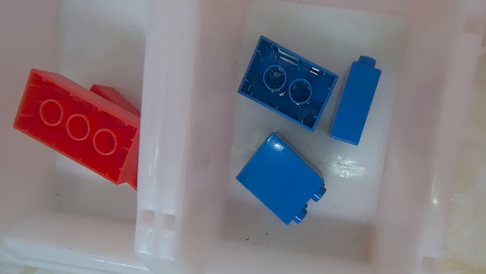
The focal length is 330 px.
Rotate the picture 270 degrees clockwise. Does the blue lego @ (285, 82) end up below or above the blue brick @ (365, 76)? Below
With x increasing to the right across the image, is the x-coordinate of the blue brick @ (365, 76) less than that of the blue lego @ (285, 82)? No
